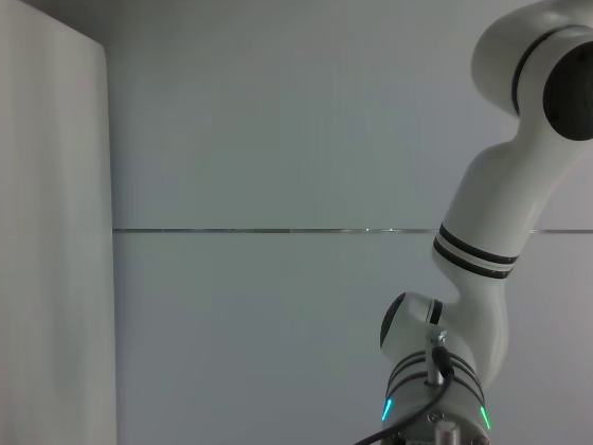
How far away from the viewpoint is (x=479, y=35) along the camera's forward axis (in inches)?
29.46

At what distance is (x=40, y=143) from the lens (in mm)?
456

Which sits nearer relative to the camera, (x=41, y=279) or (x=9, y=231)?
(x=9, y=231)

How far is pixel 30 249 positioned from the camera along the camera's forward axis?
42.9 cm

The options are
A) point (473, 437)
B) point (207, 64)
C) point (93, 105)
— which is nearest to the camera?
point (473, 437)

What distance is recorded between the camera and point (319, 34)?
0.74m

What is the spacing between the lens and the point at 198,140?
757mm

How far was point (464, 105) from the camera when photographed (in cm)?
76.5

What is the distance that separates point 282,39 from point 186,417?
48.1 centimetres

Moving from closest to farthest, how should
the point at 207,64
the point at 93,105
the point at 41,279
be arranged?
the point at 41,279 < the point at 93,105 < the point at 207,64

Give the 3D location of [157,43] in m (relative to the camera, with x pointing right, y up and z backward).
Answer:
(-0.156, 0.200, -0.726)

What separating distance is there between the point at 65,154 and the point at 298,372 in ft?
1.40

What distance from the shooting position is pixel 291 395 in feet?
2.69

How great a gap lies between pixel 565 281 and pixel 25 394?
65.4 cm

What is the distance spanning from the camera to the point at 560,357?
2.746ft

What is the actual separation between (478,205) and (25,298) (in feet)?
0.98

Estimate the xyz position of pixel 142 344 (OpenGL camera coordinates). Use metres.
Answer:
(-0.193, -0.153, -0.798)

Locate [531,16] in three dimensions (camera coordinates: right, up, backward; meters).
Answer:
(0.136, 0.119, -0.379)

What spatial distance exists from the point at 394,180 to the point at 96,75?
0.36 meters

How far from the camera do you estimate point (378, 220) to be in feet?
2.59

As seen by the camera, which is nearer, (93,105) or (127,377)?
(93,105)

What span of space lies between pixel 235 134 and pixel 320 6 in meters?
0.17

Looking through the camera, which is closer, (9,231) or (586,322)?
(9,231)
